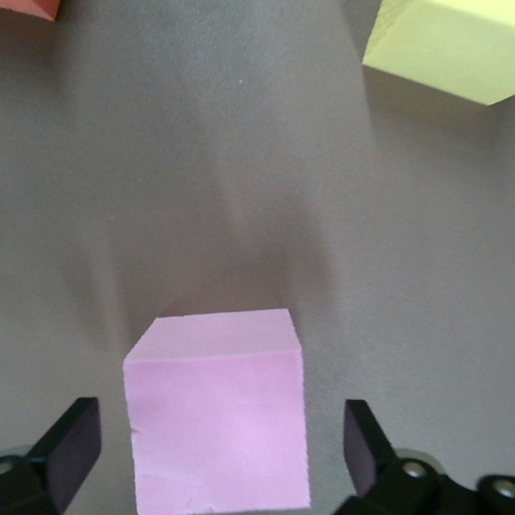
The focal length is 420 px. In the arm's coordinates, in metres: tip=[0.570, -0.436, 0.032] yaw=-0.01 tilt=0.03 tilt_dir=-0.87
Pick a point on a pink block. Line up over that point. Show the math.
Pink block: at (218, 417)
Spot straight below the gripper: (222, 423)
Error right in the picture ≈ 0.000 m
Error up in the picture ≈ 0.017 m
Picture right, in the arm's axes = (cos(yaw), sin(yaw)) = (cos(-0.01), sin(-0.01)) = (1.000, -0.010)
Picture up, in the arm's axes = (-sin(yaw), cos(yaw)) = (0.010, 1.000)
Move = error right × picture right + error up × picture up = 0.000 × (1.000, -0.010) + 0.017 × (0.010, 1.000) = (0.000, 0.017) m
Target = tip + move = (0.570, -0.436) + (0.000, 0.017) = (0.570, -0.419) m
Distance to move = √(0.000² + 0.017²) = 0.017 m
Lined up already (within 0.02 m)? 0.017 < 0.02, so yes
